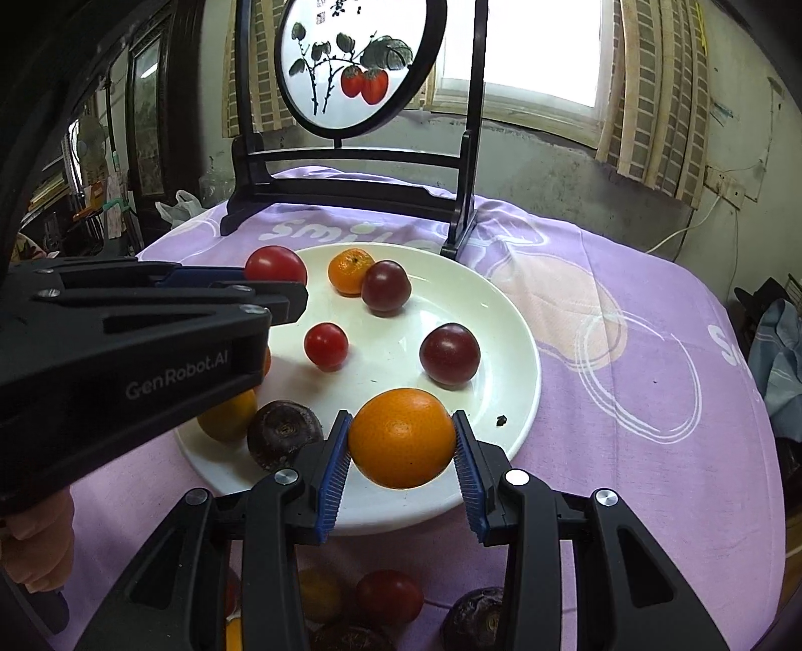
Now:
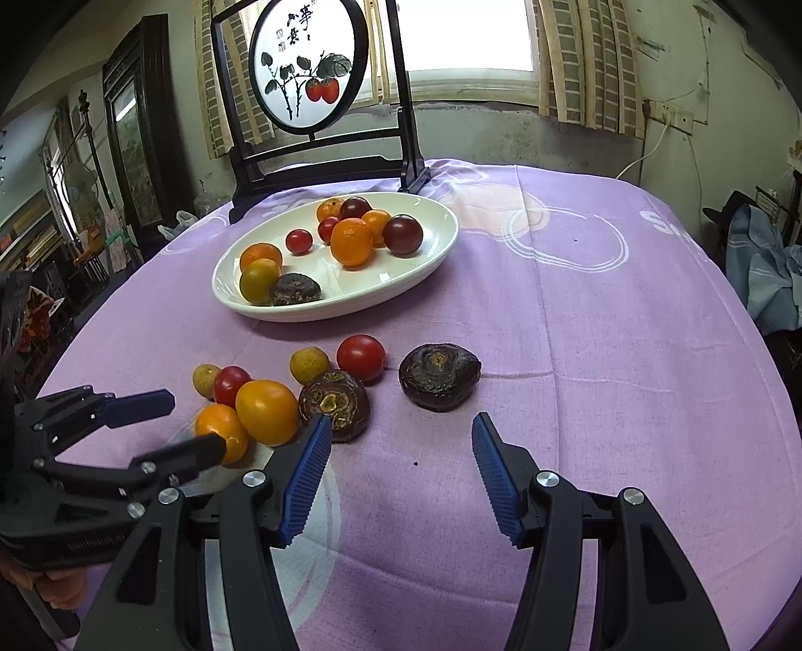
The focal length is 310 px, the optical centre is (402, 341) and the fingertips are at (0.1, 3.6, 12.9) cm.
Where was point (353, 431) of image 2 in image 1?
out of view
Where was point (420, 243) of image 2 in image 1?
[474, 371]
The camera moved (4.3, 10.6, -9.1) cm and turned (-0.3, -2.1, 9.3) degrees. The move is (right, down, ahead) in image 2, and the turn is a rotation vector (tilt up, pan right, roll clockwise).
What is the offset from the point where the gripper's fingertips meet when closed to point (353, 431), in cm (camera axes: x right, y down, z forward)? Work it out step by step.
Same point in image 1: out of view, so can't triangulate
Depth by eye ≈ 16.1 cm
Right of the camera ≈ -2.7 cm
Down from the camera ≈ 4.9 cm
From the fingertips = (right, down, depth) − fingertips = (-2.7, 4.9, 16.1) − (0.1, 3.6, 12.9) = (-2.8, 1.3, 3.2) cm
Between the fingers? no
